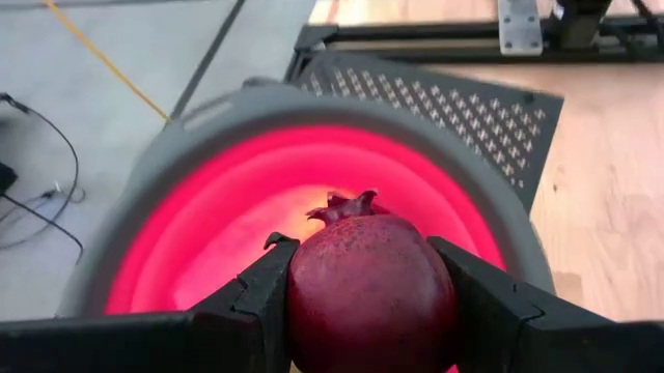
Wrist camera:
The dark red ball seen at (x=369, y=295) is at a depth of 7 cm.
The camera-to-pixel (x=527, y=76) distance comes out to 44 cm.
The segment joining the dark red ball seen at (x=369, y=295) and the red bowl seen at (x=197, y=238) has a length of 14 cm.
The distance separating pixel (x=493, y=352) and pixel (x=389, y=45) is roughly 51 cm.
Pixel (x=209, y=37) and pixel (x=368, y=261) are 257 cm apart.
